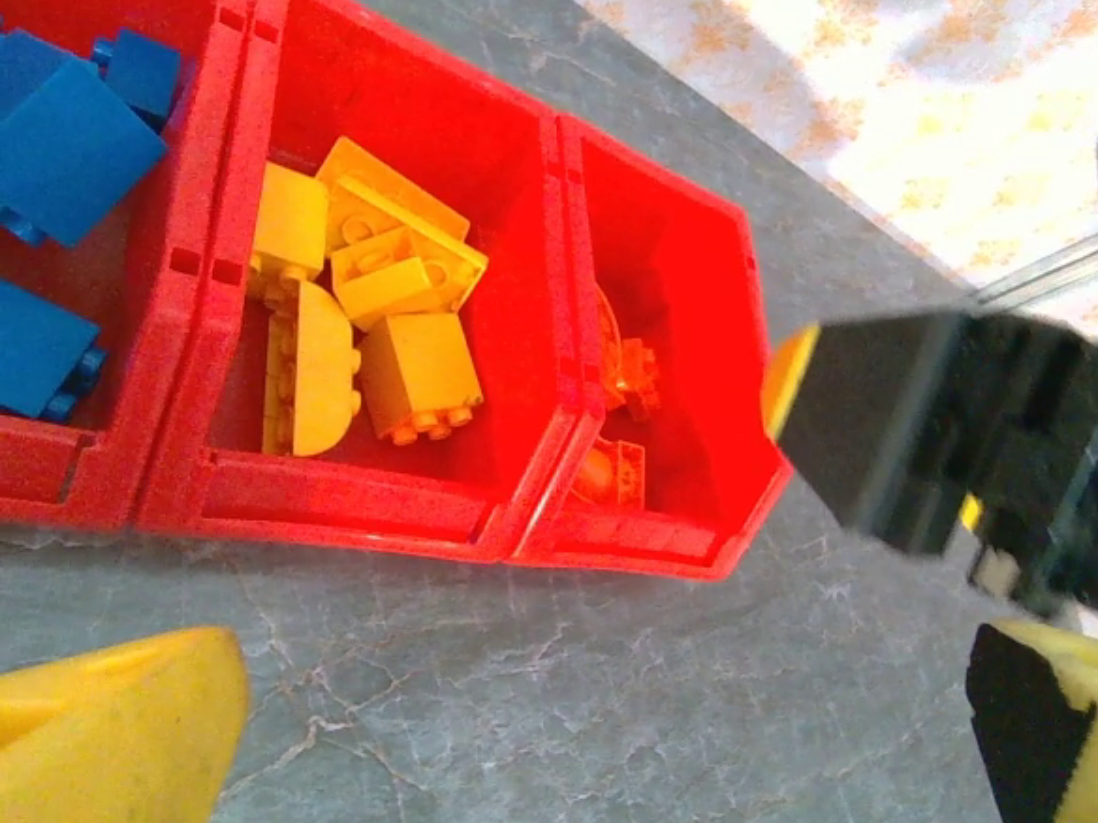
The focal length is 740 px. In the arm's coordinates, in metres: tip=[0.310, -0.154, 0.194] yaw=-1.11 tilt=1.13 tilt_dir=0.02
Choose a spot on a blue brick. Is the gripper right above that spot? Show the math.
Blue brick: at (51, 359)
Spot straight below the gripper: (195, 742)
Error right in the picture ~ -0.067 m
Error up in the picture ~ 0.089 m
Picture right, in the arm's axes = (cos(yaw), sin(yaw)) = (cos(-1.11), sin(-1.11)) = (0.445, -0.896)
Picture up, in the arm's axes = (-sin(yaw), cos(yaw)) = (0.896, 0.445)
Move = error right * picture right + error up * picture up = -0.067 * (0.445, -0.896) + 0.089 * (0.896, 0.445) = (0.050, 0.100) m
New position = tip + move = (0.310, -0.154) + (0.050, 0.100) = (0.360, -0.054) m
Distance to move = sqrt(0.050**2 + 0.100**2) = 0.112 m
Lined up (within 0.02 m)? 0.112 >= 0.02, so no
